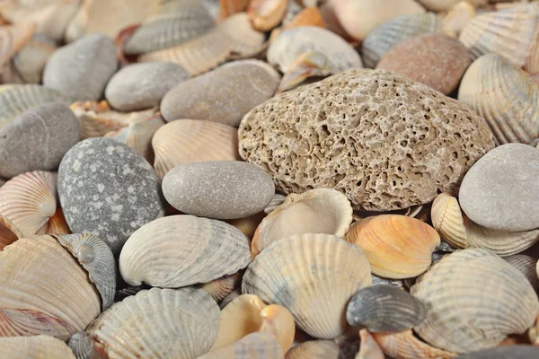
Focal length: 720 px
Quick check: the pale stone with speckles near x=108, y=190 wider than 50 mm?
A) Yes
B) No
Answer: B) No
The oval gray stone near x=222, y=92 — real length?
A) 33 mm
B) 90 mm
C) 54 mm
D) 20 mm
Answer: A) 33 mm
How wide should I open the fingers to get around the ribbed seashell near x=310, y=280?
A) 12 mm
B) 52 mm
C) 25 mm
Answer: C) 25 mm
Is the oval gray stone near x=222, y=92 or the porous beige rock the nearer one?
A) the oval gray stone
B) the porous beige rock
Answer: B) the porous beige rock
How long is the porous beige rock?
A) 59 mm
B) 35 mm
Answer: A) 59 mm
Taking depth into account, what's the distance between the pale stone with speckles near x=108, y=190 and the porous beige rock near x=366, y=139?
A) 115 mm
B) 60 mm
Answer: B) 60 mm
